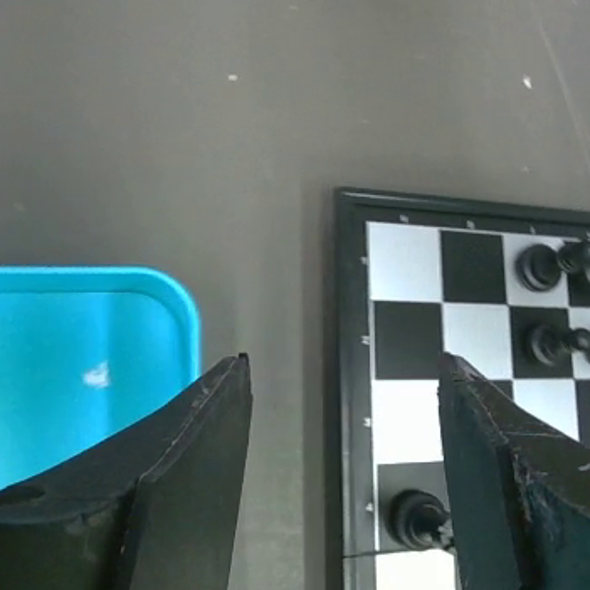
Prompt: Should the camera swing right or left to carry the black pawn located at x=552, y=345 away from the centre of the view?
Response: left

Prompt: If you stood opposite the camera facing the lens, which side is the black pawn on, left or right?
Response: left

